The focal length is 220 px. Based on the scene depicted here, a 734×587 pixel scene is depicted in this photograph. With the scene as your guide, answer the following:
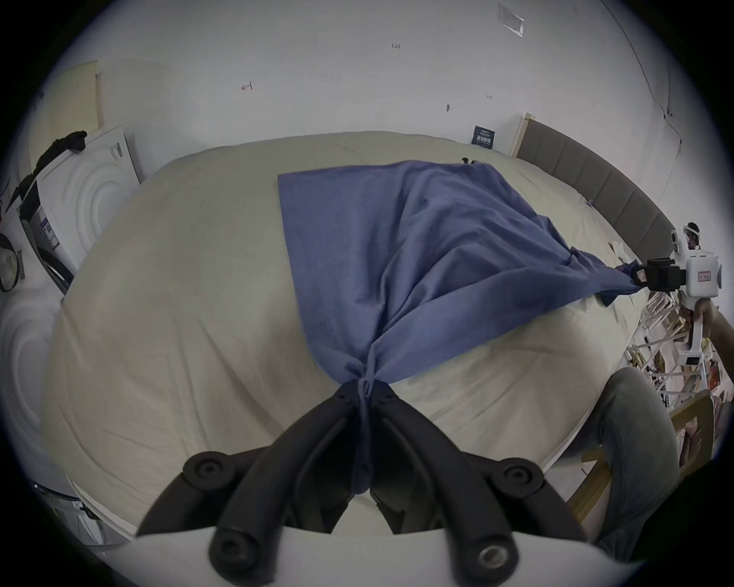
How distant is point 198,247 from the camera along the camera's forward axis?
0.25 meters

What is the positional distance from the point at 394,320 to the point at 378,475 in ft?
0.40

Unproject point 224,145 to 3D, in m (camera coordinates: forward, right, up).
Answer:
(0.687, -0.647, 0.673)

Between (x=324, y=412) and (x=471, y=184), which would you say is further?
(x=471, y=184)

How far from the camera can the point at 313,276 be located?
0.23m

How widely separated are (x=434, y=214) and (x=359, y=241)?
4.52 inches

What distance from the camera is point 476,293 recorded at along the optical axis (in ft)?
0.61

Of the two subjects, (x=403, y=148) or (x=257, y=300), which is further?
(x=403, y=148)

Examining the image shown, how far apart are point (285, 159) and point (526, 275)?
0.59m

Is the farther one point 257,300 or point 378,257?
point 378,257

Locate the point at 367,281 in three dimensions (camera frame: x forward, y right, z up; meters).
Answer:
(0.217, 0.000, 0.013)

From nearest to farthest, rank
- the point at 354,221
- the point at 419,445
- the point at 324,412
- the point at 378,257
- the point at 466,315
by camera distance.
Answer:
the point at 419,445
the point at 324,412
the point at 466,315
the point at 378,257
the point at 354,221

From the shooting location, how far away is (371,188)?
0.35 m

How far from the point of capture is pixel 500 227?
0.30m

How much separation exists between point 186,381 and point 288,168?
1.549 feet

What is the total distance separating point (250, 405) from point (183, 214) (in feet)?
1.28

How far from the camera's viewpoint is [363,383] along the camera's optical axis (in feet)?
0.36

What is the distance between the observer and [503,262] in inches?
9.72

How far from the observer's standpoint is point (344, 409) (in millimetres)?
82

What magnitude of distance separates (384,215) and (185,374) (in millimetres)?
312

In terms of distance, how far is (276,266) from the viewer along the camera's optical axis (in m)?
0.24

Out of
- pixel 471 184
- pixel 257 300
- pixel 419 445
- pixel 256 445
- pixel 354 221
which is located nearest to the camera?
pixel 419 445

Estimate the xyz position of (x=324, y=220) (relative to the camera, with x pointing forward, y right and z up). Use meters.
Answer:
(0.288, -0.060, 0.104)
